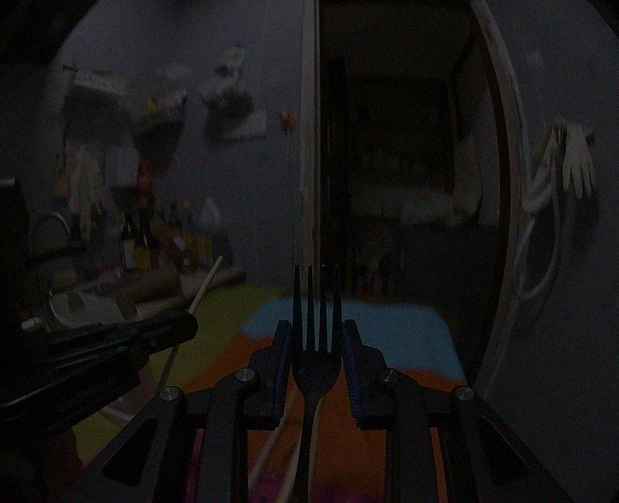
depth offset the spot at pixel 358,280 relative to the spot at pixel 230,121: 1.180 meters
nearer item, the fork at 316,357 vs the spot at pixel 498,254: the fork at 316,357
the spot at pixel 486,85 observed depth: 0.881 meters
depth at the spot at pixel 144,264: 0.741 meters
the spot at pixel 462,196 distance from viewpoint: 1.349 meters
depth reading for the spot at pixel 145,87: 0.802 meters
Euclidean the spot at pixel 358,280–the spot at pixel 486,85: 1.682 meters
